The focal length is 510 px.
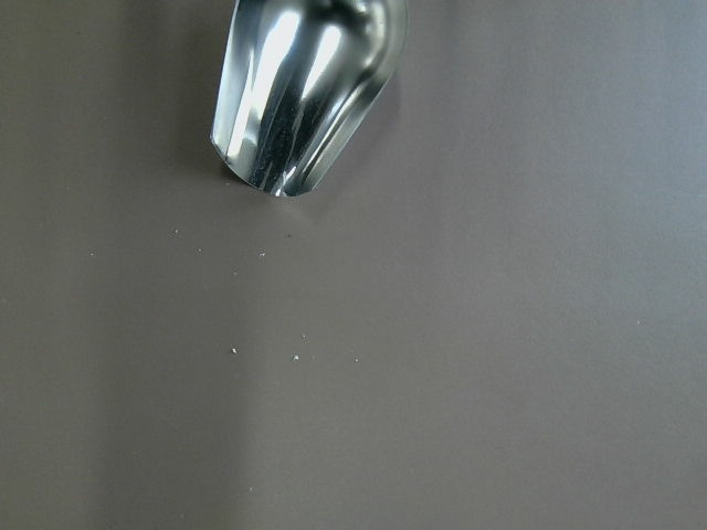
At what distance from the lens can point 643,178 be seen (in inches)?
13.02

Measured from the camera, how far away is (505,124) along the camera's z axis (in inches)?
12.90

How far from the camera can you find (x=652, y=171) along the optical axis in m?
0.331

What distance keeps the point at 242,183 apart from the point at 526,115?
187mm

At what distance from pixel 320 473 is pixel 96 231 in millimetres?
207

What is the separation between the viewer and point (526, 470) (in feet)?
1.075

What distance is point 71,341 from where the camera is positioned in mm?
318

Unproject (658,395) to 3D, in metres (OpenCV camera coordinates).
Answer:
(0.197, 0.086, 0.331)

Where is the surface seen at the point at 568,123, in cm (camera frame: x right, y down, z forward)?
(13.8, -9.1, 32.9)

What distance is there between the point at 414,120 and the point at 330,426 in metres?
0.202

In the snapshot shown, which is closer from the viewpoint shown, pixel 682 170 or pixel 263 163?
pixel 263 163

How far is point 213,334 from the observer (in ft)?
1.053

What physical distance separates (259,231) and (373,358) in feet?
0.356

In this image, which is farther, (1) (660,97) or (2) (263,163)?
(1) (660,97)

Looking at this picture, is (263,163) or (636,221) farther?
(636,221)

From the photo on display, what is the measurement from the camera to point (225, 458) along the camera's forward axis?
0.321 metres

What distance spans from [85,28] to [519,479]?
39.6cm

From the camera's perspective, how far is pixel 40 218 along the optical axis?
1.040 feet

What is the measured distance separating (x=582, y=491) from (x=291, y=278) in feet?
0.763

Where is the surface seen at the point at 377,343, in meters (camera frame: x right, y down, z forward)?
(0.014, 0.051, 0.324)

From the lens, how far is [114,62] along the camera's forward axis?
1.046ft
